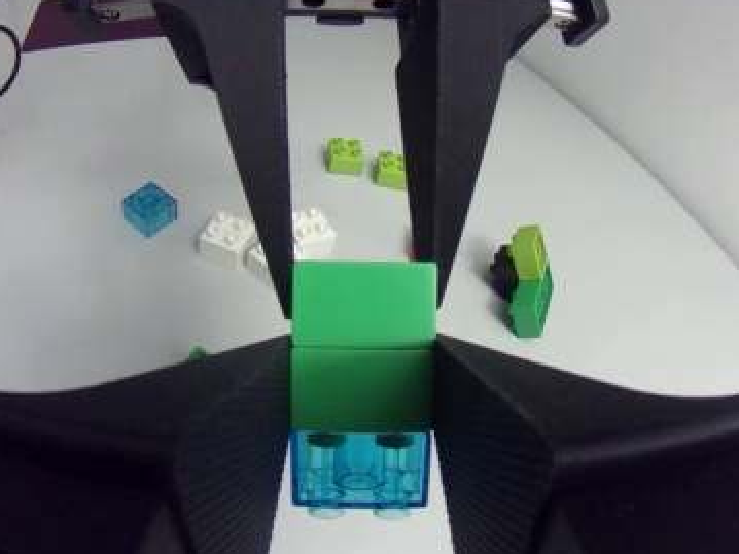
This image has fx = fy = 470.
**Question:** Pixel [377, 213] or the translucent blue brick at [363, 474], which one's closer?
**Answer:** The translucent blue brick at [363, 474]

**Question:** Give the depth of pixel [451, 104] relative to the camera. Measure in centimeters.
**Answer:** 9.9 centimetres

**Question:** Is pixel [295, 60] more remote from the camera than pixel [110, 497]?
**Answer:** Yep

